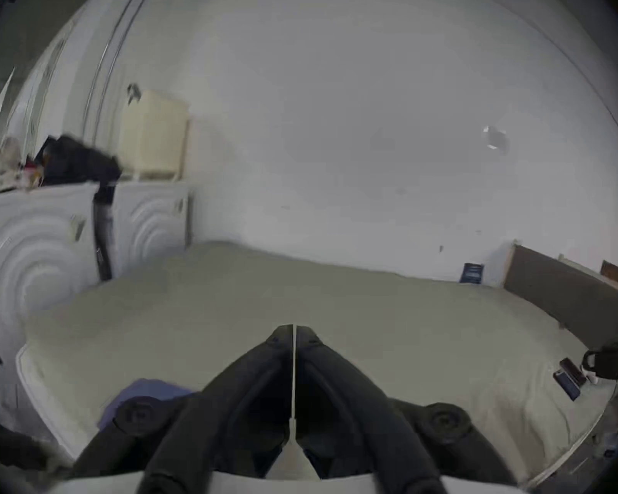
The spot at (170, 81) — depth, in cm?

108.0 cm

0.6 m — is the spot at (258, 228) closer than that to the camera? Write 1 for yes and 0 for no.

0

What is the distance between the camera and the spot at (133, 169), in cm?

83.6 cm

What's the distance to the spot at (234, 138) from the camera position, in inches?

45.8 in

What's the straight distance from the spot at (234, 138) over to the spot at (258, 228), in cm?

57.7 cm

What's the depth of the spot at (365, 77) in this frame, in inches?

39.3 in

